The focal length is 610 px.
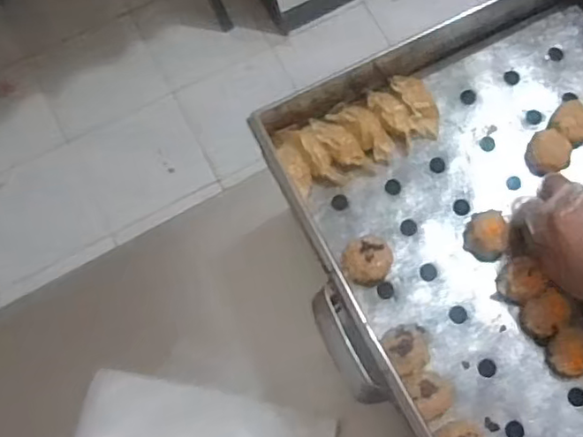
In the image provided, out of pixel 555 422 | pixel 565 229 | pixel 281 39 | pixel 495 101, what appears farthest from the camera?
pixel 281 39

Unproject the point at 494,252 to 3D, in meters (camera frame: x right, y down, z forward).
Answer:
(0.181, 0.031, 0.526)

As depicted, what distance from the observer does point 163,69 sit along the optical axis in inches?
70.69

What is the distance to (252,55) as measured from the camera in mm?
1764

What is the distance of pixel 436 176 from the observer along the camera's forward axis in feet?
1.879

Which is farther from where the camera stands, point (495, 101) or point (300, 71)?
point (300, 71)

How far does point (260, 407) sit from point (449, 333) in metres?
0.282

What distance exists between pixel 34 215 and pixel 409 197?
1.408 metres

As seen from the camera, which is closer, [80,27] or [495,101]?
[495,101]

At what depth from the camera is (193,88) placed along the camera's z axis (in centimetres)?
177.4

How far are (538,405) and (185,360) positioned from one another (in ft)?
1.340

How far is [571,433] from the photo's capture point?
0.488 metres

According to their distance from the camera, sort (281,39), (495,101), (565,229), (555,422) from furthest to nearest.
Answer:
(281,39) > (495,101) > (555,422) > (565,229)

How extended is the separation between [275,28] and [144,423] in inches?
50.23

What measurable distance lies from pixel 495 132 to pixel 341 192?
16.3 cm

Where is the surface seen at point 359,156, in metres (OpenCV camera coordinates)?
(0.065, -0.058, 0.571)

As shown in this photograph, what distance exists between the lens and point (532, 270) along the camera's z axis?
0.506m

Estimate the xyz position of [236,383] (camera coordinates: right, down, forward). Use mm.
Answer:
(-58, 189, 734)

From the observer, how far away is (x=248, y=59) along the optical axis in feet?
5.783

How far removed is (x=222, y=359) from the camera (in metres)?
0.745

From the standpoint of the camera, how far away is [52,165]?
1803 mm

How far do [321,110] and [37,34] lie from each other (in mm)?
1602

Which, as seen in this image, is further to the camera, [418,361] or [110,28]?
[110,28]
